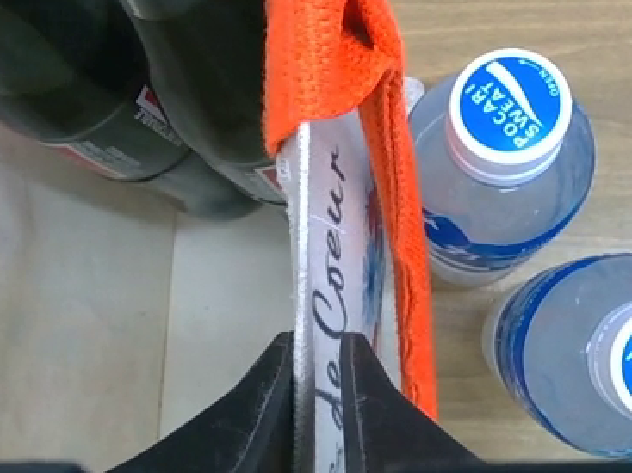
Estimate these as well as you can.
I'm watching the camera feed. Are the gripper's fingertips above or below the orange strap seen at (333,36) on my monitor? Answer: Below.
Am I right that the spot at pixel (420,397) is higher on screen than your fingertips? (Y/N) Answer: N.
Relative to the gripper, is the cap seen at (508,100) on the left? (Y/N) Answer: N.
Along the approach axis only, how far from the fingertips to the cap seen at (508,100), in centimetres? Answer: 5.5 centimetres forward.
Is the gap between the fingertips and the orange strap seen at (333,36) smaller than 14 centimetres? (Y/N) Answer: Y.
